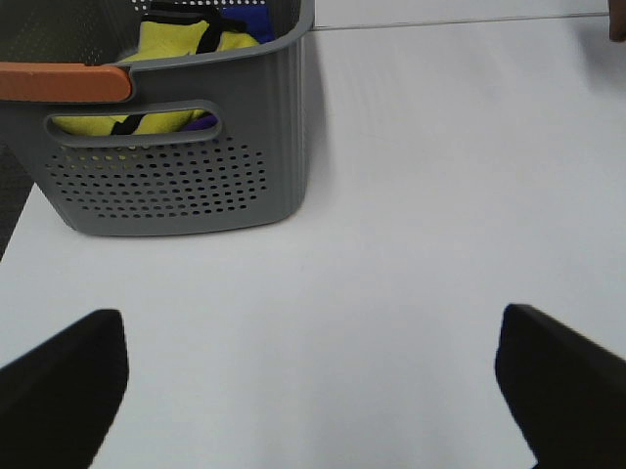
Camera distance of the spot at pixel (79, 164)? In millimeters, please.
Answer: about 355 mm
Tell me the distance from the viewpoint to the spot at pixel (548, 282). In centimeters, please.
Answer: about 39.2 cm
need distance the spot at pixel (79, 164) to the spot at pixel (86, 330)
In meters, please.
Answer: about 0.287 m
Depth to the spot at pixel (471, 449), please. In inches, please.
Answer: about 12.5 in
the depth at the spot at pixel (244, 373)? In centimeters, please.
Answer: about 35.5 cm
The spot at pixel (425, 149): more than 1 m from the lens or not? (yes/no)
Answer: no
